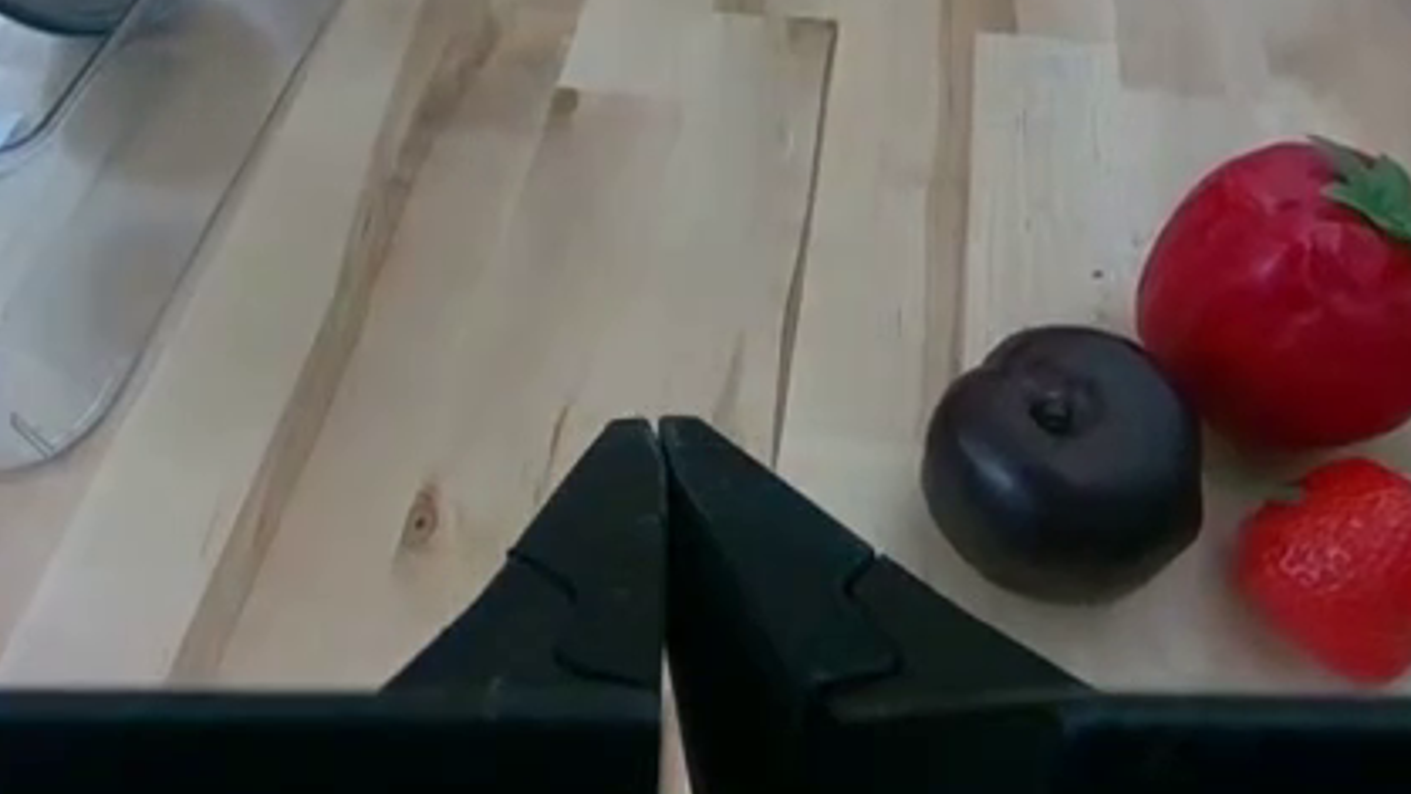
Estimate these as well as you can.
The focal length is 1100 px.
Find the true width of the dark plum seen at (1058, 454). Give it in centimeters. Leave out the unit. 5.7
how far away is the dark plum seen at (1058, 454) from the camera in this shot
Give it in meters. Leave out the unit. 0.221
